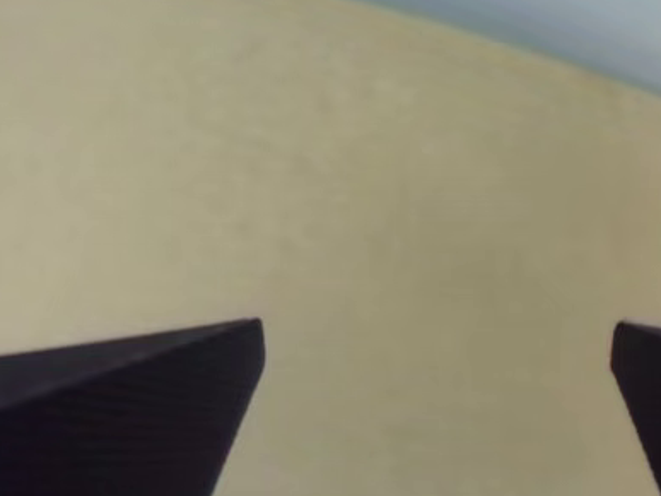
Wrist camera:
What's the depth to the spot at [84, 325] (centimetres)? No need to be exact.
31

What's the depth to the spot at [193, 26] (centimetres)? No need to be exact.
39

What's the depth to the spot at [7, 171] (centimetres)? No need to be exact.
33

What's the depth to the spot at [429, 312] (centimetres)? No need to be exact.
36

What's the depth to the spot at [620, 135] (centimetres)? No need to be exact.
45

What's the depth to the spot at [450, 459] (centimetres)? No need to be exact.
33

